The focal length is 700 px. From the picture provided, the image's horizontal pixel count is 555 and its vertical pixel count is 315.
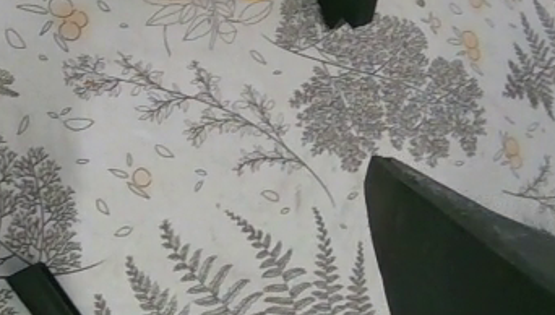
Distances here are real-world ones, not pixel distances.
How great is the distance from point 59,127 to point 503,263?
0.189 m

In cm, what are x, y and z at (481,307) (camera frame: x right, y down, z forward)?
(2.7, 2.0, 10.1)

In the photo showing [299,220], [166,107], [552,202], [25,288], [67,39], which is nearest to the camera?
[25,288]

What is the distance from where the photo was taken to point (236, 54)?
296 mm

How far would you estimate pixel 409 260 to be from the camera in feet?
0.425

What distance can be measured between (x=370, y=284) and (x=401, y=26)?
4.95 inches

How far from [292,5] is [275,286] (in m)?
0.123

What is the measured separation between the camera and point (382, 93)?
340 millimetres

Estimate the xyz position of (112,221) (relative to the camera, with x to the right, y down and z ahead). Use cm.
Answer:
(-6.1, 2.4, 25.6)

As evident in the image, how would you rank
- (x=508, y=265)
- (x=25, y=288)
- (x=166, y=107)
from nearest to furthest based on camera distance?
1. (x=508, y=265)
2. (x=25, y=288)
3. (x=166, y=107)

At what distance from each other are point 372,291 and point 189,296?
9.0 centimetres

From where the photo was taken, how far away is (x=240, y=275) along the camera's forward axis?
28.5 centimetres

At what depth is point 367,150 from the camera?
0.330 metres

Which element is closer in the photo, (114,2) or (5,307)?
(5,307)

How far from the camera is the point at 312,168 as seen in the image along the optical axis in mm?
311

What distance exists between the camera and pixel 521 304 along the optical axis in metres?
0.090

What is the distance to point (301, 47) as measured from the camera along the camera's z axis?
0.315 meters

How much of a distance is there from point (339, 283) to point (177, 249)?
0.079m

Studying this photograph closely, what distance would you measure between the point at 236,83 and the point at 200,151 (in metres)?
0.034

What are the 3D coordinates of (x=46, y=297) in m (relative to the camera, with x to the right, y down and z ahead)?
(-0.077, 0.047, 0.229)

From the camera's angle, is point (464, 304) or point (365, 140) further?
point (365, 140)

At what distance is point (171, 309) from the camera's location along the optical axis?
266 mm
